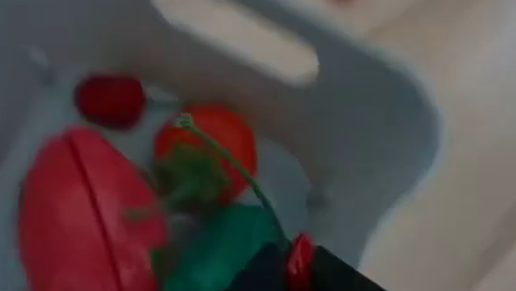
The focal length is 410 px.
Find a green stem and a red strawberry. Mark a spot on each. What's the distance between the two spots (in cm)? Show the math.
Green stem: pixel (185, 123), depth ~ 15.7 cm
Red strawberry: pixel (108, 95), depth ~ 16.7 cm
Gap across the image ~ 3.5 cm
Depth gap = 16.7 - 15.7 = 1.0 cm
Distance = sqrt(gap across the image**2 + depth gap**2) = sqrt(3.5**2 + 1.0**2) = 3.6 cm
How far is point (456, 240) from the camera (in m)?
0.222
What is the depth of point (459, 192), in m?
0.227
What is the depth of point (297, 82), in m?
0.145
